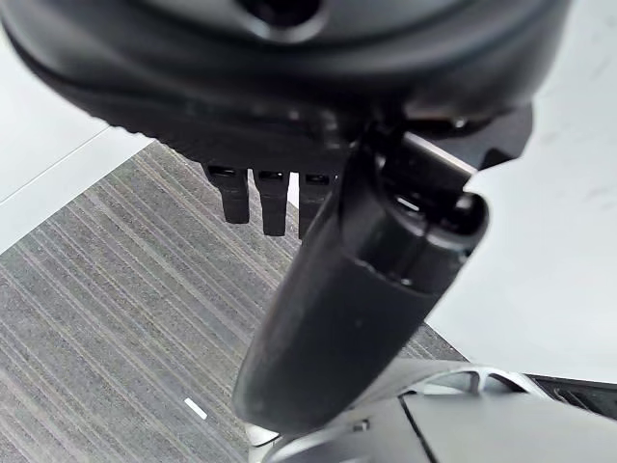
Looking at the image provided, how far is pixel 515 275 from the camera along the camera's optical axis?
1.242 feet

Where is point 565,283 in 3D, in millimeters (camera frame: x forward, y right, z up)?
(329, 276, -47)

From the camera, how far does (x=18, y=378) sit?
50.9 centimetres

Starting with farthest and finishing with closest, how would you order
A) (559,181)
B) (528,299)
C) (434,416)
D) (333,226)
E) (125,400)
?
1. (125,400)
2. (528,299)
3. (559,181)
4. (434,416)
5. (333,226)

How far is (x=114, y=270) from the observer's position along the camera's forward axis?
57.8 centimetres

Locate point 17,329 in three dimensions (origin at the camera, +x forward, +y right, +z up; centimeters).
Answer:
(52.8, -55.4, -16.1)

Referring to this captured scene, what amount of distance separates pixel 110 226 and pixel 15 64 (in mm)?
293

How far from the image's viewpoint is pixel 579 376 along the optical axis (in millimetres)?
456

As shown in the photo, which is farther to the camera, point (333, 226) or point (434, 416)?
point (434, 416)

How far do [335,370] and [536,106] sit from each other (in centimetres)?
23.9

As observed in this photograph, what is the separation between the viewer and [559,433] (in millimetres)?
88

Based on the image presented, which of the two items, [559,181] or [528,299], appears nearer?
[559,181]

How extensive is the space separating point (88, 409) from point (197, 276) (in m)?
0.288

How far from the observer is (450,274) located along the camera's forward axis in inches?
2.32

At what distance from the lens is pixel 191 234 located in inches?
24.39

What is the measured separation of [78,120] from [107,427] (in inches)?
22.07

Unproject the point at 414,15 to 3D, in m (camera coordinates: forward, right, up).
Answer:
(0.044, 0.014, 0.034)

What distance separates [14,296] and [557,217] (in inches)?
33.27

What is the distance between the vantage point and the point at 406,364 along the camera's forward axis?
0.215 m

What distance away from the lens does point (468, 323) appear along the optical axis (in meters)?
0.610

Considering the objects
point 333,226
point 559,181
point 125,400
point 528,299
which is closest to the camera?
point 333,226

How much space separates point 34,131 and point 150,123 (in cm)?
65.5

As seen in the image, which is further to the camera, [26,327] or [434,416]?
[26,327]
